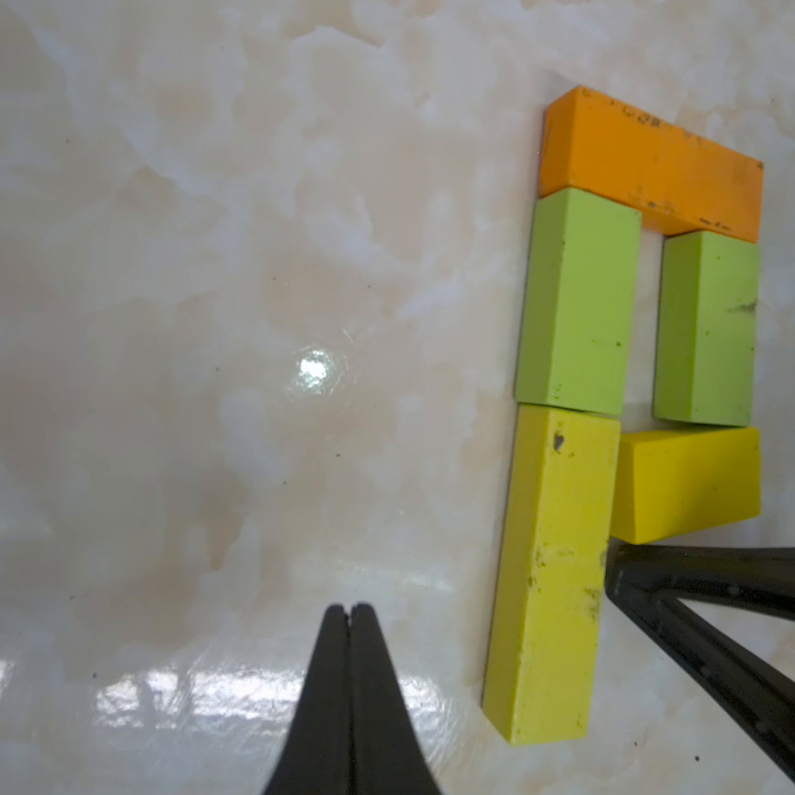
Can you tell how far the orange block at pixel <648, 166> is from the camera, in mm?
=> Close to 148 mm.
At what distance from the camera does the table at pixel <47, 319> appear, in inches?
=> I'd say 4.2 in.
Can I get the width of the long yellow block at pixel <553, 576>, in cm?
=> I'd estimate 3.2 cm.
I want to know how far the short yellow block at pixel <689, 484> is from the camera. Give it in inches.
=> Estimated at 6.1 in.
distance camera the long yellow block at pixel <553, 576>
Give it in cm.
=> It's 13.6 cm away.
